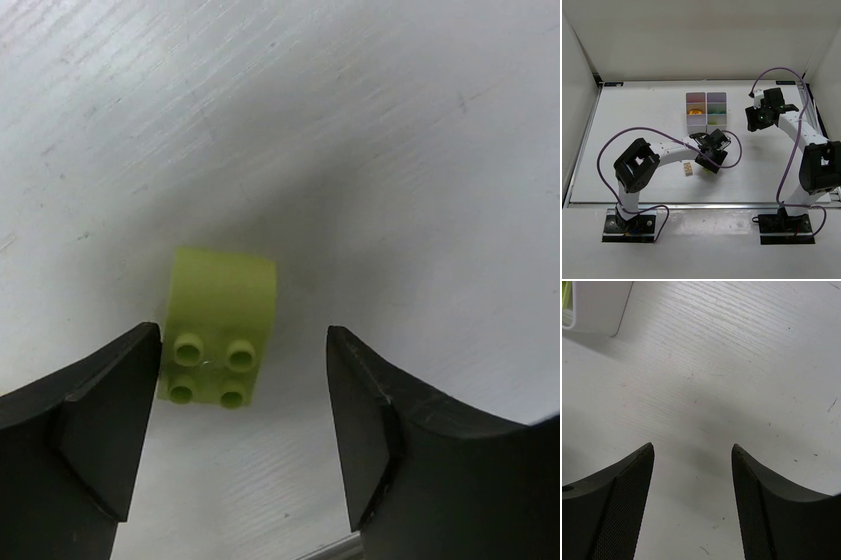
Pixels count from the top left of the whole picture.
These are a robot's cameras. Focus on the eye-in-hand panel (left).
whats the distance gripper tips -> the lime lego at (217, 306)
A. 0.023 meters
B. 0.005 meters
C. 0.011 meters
A

